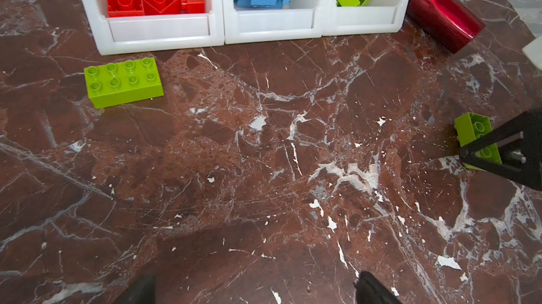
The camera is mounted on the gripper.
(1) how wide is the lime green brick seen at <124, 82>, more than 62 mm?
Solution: no
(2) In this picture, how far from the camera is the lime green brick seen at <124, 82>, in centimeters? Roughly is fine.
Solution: 23 cm
